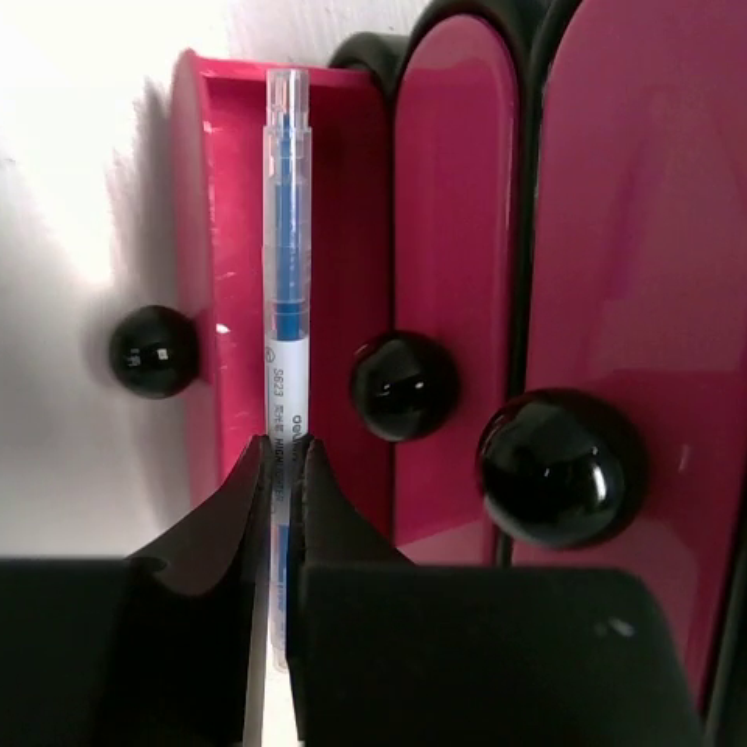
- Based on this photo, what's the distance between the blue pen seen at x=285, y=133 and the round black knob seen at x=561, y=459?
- roughly 8.1 centimetres
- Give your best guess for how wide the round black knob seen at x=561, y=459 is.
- roughly 2.9 centimetres
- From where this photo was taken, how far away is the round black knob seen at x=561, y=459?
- roughly 10.6 centimetres
